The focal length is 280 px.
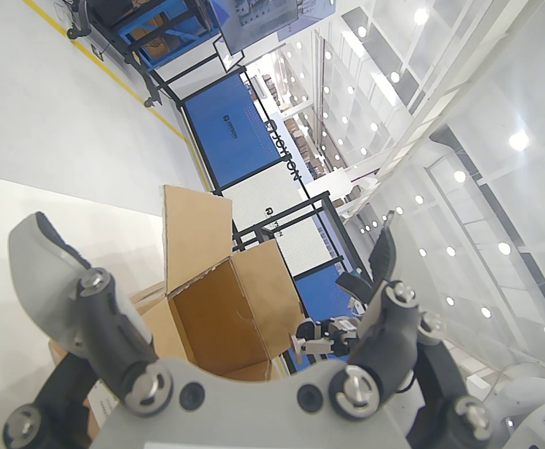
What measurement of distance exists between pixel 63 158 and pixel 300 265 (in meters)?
2.536

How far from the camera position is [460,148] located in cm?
517.7

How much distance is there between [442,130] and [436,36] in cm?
183.1

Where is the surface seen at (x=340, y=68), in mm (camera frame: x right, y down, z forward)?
(1383, -3162, 5429)

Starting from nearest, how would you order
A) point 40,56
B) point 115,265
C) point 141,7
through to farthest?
point 115,265
point 40,56
point 141,7

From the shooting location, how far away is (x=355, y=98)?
5642mm

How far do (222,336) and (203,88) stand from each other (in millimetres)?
3819

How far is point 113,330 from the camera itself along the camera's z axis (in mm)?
69

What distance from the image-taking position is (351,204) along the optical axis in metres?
6.265

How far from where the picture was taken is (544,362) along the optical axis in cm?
499.0

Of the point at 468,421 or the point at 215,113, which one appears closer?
the point at 468,421

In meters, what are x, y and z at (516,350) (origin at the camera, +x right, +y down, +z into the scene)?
(4.849, 2.501, 5.681)

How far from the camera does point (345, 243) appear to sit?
3.913ft

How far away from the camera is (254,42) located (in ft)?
8.742

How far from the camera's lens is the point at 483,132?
4.543 m

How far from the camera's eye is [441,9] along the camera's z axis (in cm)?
376.3

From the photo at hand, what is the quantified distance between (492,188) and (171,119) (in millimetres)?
5317

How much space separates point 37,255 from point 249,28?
306.0cm

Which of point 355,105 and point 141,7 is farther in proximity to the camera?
point 355,105

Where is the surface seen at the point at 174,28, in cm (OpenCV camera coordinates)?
(-98.3, -197.3, 253.1)

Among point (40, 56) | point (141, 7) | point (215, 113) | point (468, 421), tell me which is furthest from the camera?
point (215, 113)

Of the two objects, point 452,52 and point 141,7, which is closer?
point 141,7

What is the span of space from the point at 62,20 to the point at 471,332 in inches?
325.25
